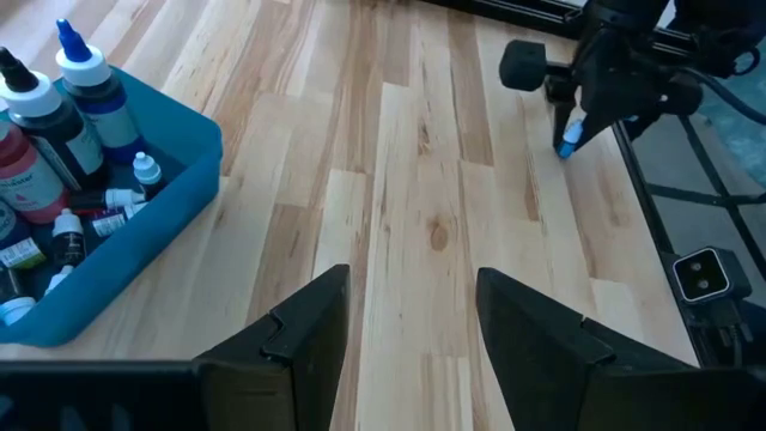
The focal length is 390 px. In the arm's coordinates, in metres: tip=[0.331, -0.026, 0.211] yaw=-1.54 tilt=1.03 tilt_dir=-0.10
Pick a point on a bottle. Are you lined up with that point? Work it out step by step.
Bottle: at (91, 83)
Spot straight below the gripper: (338, 427)
Offset right in the picture ≈ -0.201 m
Offset up in the picture ≈ 0.187 m
Picture right, in the arm's axes = (cos(yaw), sin(yaw)) = (cos(-1.54), sin(-1.54)) = (0.031, -1.000)
Picture up, in the arm's axes = (-sin(yaw), cos(yaw)) = (1.000, 0.031)
Move = offset right * picture right + offset up * picture up = -0.201 * (0.031, -1.000) + 0.187 * (1.000, 0.031) = (0.181, 0.207) m
Goal = tip + move = (0.331, -0.026) + (0.181, 0.207) = (0.512, 0.181) m
Distance to move = sqrt(0.181^2 + 0.207^2) = 0.275 m
Lined up (within 0.02 m)? 0.275 >= 0.02, so no
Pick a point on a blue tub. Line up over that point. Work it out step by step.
Blue tub: at (182, 133)
Spot straight below the gripper: (338, 427)
Offset right in the picture ≈ -0.152 m
Offset up in the picture ≈ 0.198 m
Picture right, in the arm's axes = (cos(yaw), sin(yaw)) = (cos(-1.54), sin(-1.54)) = (0.031, -1.000)
Picture up, in the arm's axes = (-sin(yaw), cos(yaw)) = (1.000, 0.031)
Move = offset right * picture right + offset up * picture up = -0.152 * (0.031, -1.000) + 0.198 * (1.000, 0.031) = (0.193, 0.158) m
Goal = tip + move = (0.331, -0.026) + (0.193, 0.158) = (0.524, 0.132) m
Distance to move = sqrt(0.193^2 + 0.158^2) = 0.249 m
Lined up before moving (within 0.02 m)? 0.249 >= 0.02, so no
